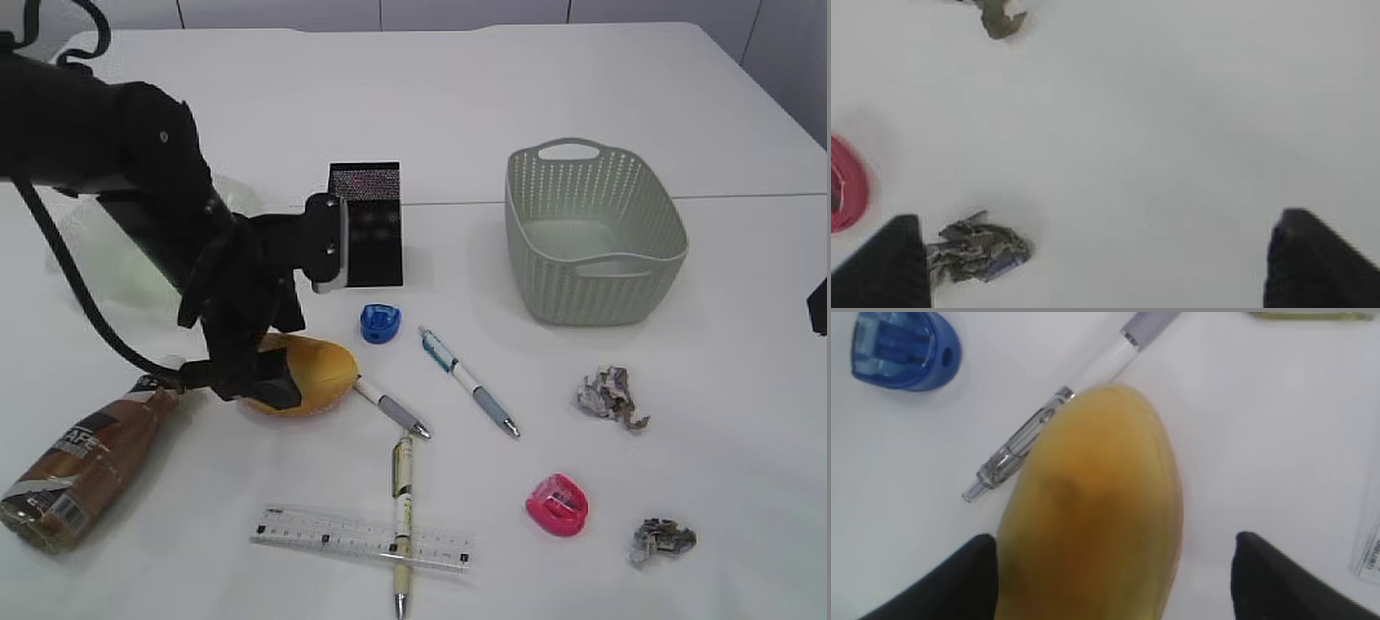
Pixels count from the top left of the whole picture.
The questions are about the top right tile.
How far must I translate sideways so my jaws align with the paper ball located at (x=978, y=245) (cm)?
Left 4.5 cm
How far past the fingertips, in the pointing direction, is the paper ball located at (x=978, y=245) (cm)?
14.9 cm
